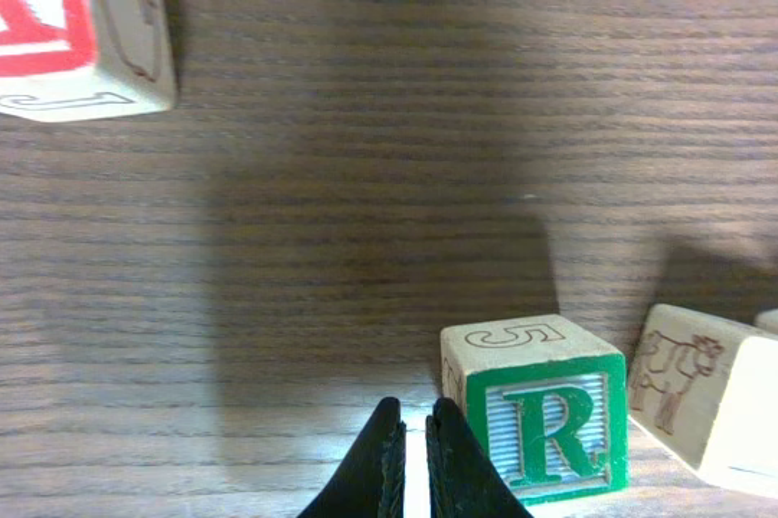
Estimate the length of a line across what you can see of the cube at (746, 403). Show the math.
Actual span ≈ 3.0 cm
Endpoints: (720, 485), (769, 334)
Span in the image = √((769 − 720)² + (485 − 334)²) = 159 px
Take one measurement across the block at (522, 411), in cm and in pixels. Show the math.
Actual span ≈ 2.9 cm
Endpoints: (467, 418), (624, 400)
Span in the image = √((624 − 467)² + (418 − 400)²) = 158 px
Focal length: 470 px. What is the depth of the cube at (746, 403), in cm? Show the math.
Depth = focal length × actual span / span in the image = 470 × 3.0 / 159 = 8.9 cm
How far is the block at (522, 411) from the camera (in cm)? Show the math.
Depth = focal length × actual span / span in the image = 470 × 2.9 / 158 = 8.6 cm
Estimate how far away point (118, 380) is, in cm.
10.6
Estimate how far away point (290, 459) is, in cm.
11.2
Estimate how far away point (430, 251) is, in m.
0.11
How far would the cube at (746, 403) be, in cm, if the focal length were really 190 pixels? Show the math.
Depth = focal length × actual span / span in the image = 190 × 3.0 / 159 = 3.6 cm
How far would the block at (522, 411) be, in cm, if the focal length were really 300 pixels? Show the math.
Depth = focal length × actual span / span in the image = 300 × 2.9 / 158 = 5.5 cm
